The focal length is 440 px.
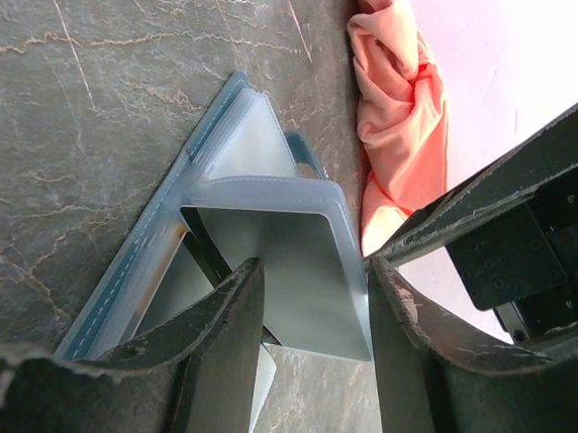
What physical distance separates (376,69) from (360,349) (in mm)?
274

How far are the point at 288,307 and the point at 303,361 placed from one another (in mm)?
112

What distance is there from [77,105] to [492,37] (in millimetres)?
607

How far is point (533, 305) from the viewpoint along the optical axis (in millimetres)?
185

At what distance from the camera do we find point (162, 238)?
14.4 centimetres

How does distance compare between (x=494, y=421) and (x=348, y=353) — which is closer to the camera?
(x=494, y=421)

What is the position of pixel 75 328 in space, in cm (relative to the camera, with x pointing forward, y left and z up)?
(11.7, 5.5, -2.9)

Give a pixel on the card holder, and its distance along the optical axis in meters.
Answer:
(127, 274), 0.132 meters

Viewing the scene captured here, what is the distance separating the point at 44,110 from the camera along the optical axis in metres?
0.111

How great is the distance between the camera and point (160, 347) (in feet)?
0.259

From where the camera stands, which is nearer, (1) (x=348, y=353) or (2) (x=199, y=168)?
(2) (x=199, y=168)

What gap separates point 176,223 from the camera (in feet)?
0.480

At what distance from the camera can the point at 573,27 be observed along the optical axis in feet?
1.762

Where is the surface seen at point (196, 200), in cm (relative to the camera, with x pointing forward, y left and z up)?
(14.6, 3.0, 0.5)

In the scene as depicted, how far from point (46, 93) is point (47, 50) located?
0.011m

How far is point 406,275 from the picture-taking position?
0.655 meters

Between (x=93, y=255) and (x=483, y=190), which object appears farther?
(x=483, y=190)

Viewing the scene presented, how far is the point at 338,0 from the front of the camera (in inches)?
13.91
